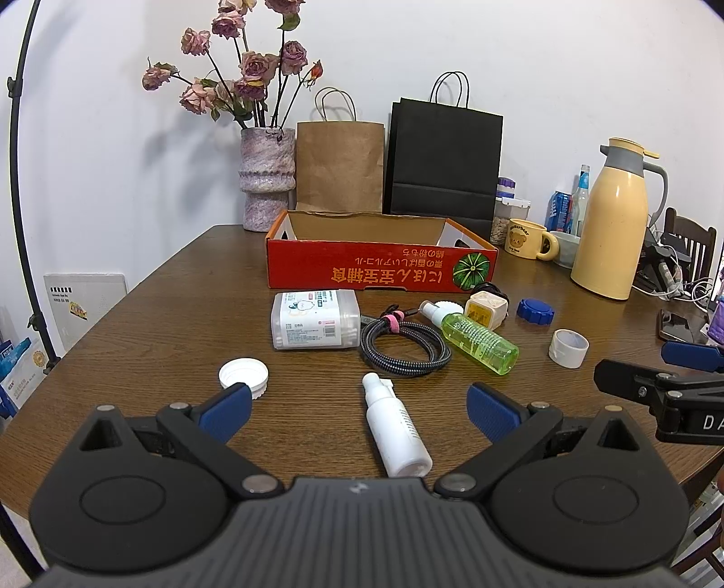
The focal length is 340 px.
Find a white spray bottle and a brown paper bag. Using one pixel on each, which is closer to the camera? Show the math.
White spray bottle: at (396, 427), depth: about 20.5 cm
Brown paper bag: at (340, 165), depth: about 73.5 cm
Compare the depths: 20.5 < 73.5
Closer: white spray bottle
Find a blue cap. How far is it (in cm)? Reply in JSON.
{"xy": [535, 310], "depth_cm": 41.3}
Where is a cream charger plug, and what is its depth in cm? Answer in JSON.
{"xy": [485, 308], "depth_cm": 37.7}
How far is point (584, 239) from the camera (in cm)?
55.6
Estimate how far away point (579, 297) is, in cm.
51.9
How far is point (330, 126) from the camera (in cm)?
70.9
